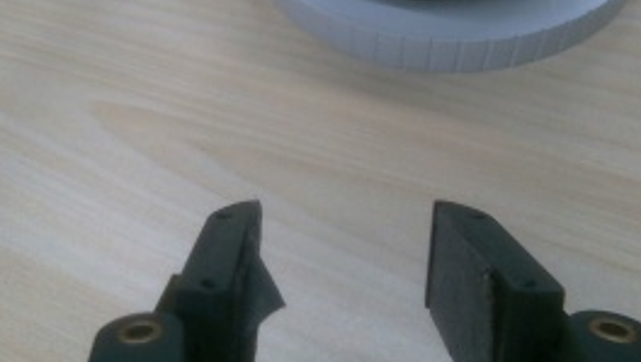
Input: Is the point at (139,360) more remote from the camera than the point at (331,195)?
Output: No
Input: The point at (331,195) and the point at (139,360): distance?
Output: Around 123 millimetres
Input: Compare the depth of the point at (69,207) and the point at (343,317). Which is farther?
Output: The point at (69,207)
